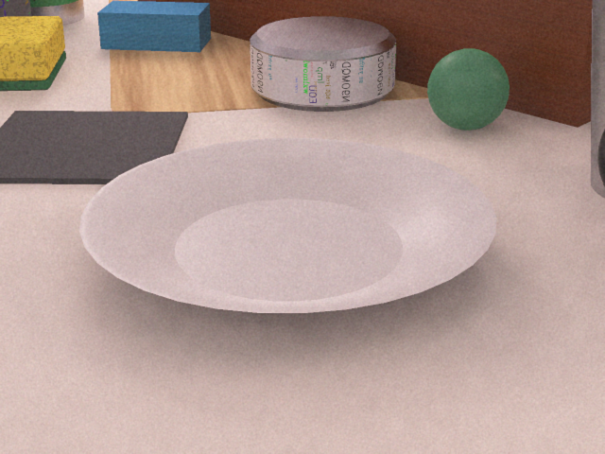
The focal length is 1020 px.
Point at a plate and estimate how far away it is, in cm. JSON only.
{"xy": [287, 225], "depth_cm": 42.9}
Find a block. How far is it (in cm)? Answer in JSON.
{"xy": [154, 26], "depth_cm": 67.8}
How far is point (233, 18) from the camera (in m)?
0.71
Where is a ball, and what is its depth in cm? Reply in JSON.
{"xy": [468, 89], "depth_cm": 51.8}
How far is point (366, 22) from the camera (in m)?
0.61
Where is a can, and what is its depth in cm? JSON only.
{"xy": [322, 63], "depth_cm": 55.6}
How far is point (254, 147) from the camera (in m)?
0.47
